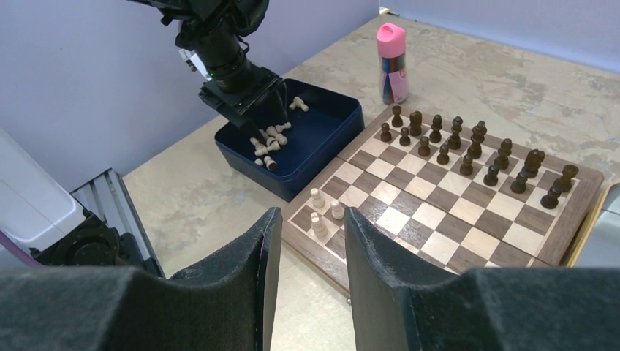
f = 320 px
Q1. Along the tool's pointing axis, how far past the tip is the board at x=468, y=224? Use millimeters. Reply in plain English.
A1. The along-axis distance from the fingertips to the board at x=468, y=224 works out to 101 millimeters.

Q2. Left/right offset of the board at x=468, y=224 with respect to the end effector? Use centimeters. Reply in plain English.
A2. For the fingers to line up with the board at x=468, y=224, the hand should shift 17.2 centimeters to the right.

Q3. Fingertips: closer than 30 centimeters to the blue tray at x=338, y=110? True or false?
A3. false

